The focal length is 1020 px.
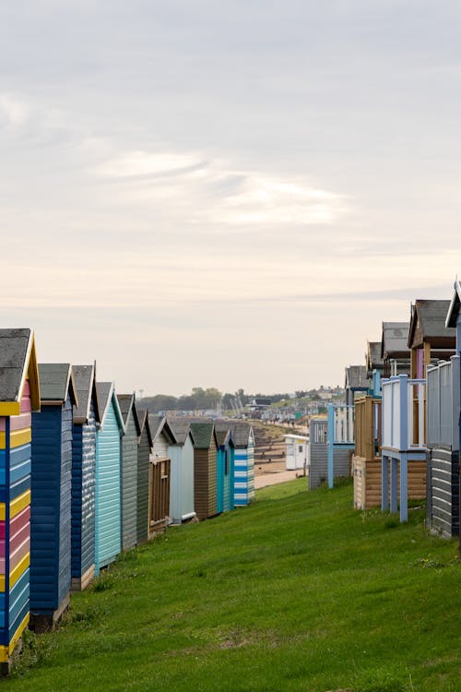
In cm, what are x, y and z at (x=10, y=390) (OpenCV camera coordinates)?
(-290, 59, 1341)

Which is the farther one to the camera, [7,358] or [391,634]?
[7,358]

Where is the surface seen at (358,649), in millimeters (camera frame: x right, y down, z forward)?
(1414, 3353, 11242)

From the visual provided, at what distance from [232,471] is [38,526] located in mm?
39221

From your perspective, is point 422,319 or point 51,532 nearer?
point 51,532

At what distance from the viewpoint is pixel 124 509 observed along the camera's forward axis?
29.1 m

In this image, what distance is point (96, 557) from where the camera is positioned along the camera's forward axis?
2464 centimetres

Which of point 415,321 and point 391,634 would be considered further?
point 415,321

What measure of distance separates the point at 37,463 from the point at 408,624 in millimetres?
9181

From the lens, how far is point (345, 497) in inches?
1219

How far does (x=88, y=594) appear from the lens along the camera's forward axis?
21.7 metres

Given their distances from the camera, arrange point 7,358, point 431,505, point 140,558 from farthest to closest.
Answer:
point 140,558 → point 431,505 → point 7,358

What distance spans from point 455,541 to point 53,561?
739cm

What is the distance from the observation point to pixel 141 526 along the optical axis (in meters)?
32.4

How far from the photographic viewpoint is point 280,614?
1395 cm

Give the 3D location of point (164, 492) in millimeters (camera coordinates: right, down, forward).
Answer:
(-2528, 5604, 38938)

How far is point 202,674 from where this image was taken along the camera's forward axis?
11.6m

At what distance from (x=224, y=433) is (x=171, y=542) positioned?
22.6 metres

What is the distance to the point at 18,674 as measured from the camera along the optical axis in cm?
1377

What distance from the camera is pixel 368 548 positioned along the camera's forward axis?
18172mm

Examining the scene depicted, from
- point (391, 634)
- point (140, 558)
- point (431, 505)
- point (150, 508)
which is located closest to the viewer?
point (391, 634)

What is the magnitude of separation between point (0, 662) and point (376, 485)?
12.5 m

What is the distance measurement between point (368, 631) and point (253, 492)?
49.6m
